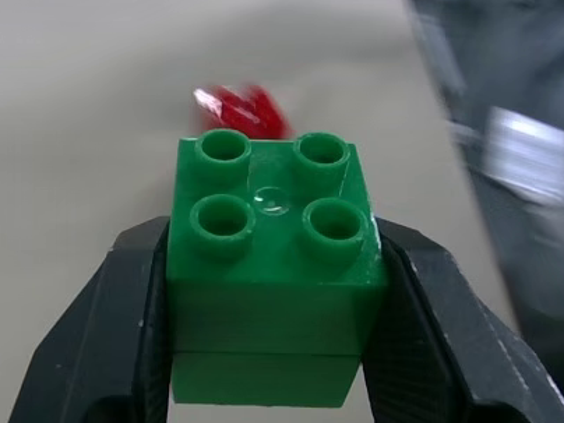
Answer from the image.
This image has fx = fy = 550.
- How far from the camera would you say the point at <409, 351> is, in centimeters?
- About 7.0 cm from the camera.
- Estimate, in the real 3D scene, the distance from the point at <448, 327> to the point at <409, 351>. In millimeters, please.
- roughly 7 mm
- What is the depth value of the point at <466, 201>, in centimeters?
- Depth: 25.6 cm.
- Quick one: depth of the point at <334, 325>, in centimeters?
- The point at <334, 325> sits about 8.2 cm away.
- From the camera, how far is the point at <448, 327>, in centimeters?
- 6.6 cm or so.
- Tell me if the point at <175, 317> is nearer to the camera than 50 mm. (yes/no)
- no
